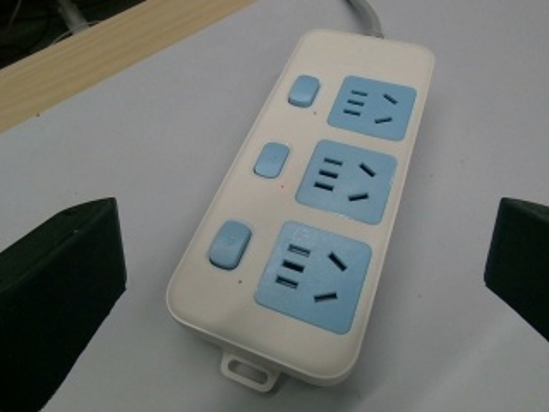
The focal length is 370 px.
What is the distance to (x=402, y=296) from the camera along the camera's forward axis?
15.4 centimetres

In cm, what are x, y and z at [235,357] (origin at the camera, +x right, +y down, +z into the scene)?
(-1.5, 5.8, 14.2)

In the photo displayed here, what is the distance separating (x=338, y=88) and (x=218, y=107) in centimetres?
7.5

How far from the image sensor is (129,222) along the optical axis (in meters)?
0.18

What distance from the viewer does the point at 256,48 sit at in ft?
0.80

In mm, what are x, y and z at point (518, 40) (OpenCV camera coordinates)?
(151, -102, 227)

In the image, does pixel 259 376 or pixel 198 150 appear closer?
pixel 259 376

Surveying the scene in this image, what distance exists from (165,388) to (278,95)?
13.7 cm

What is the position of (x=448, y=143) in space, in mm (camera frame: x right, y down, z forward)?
(91, -33, 192)

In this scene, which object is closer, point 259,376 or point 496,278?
point 496,278

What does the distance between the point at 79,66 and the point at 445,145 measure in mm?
267

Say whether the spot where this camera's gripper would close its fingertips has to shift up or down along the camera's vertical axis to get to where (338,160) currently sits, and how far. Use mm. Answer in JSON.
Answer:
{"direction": "up", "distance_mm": 21}

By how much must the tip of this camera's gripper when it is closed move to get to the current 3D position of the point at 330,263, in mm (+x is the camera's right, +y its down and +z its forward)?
(9, 19, 23)

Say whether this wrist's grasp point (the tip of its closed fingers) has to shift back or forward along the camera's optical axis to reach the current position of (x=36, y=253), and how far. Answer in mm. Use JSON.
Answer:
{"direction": "back", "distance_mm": 45}

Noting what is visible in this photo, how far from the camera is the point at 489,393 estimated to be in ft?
0.44

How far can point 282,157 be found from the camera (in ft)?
0.53

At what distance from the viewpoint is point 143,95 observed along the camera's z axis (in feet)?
0.76

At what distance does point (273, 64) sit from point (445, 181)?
126 millimetres

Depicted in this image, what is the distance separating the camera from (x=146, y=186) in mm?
194

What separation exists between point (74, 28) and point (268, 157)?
144.0 centimetres

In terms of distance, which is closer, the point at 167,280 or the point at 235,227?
the point at 235,227

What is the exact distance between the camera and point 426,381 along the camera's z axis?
137mm

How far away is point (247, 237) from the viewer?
141 mm

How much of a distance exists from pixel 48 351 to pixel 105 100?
0.653 feet

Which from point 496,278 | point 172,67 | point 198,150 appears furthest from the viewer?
point 172,67

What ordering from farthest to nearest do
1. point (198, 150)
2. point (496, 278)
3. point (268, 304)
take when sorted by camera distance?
point (198, 150), point (268, 304), point (496, 278)

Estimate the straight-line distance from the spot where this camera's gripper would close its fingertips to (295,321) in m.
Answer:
0.04
